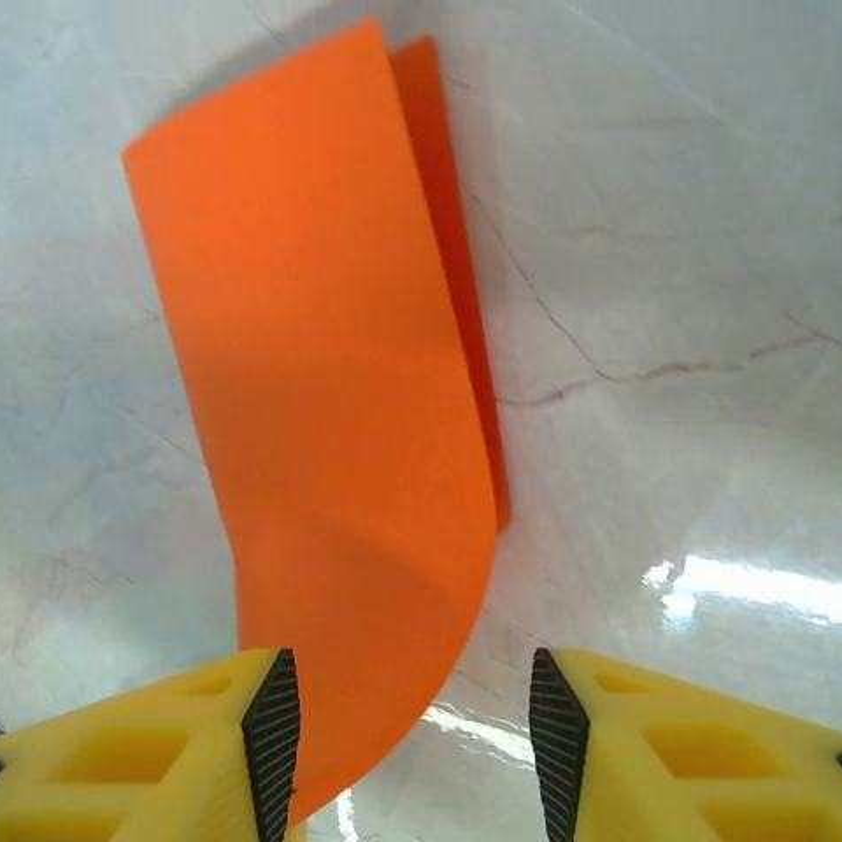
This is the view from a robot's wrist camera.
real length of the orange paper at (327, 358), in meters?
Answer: 0.153 m
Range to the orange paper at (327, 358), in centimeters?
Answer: 16.0 cm
